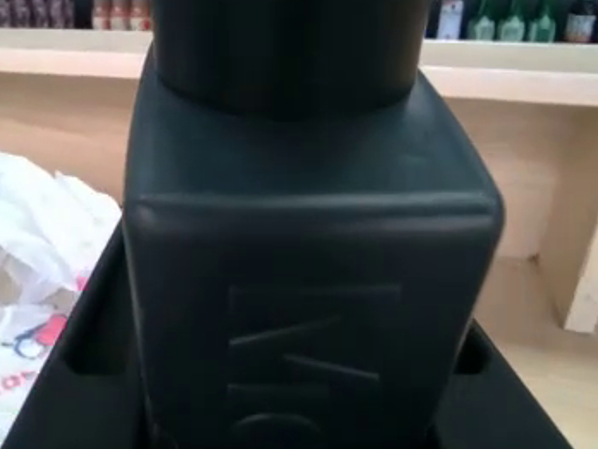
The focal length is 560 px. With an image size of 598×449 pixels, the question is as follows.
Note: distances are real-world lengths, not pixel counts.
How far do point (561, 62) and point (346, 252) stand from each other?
0.392 meters

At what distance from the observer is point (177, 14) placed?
60 mm

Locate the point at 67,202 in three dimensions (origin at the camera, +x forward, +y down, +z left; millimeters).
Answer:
(384, -16, 166)

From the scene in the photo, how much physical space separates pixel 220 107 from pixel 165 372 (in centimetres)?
3.0

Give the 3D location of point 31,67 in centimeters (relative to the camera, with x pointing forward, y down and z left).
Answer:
(42.0, -12.4, 21.2)

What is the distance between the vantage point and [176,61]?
0.063m

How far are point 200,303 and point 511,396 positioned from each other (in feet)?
0.160

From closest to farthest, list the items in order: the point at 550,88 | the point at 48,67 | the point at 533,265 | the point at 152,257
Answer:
the point at 152,257 < the point at 550,88 < the point at 48,67 < the point at 533,265

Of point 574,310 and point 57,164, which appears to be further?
point 57,164

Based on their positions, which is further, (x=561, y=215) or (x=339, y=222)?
(x=561, y=215)

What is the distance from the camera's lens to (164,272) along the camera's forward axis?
0.053 m

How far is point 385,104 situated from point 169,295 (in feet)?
0.109

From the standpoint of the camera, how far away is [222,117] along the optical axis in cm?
6.3

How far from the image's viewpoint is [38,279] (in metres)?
0.402

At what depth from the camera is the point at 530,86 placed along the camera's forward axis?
1.182 feet

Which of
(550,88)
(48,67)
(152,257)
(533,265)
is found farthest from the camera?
(533,265)

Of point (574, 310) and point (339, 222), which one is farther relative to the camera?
point (574, 310)

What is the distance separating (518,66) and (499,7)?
1.537m

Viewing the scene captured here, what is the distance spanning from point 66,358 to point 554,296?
17.27 inches

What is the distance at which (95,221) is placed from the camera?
14.92 inches

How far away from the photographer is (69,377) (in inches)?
2.88

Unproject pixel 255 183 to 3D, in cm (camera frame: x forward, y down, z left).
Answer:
(5.5, -0.4, 0.5)

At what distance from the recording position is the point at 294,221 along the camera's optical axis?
0.174ft
